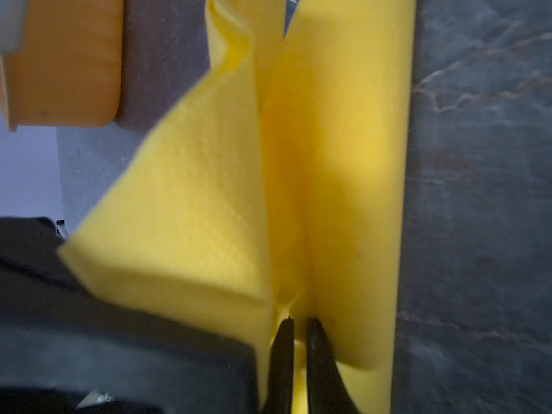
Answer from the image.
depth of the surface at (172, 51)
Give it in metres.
0.153 m from the camera.
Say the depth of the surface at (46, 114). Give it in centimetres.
Close to 18.8 cm.
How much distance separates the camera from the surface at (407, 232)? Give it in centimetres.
7.1 cm, roughly.
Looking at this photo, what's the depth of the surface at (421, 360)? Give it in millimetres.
73 mm.
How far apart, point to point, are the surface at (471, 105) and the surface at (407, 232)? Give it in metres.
~0.037 m
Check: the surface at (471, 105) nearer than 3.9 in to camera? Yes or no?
yes
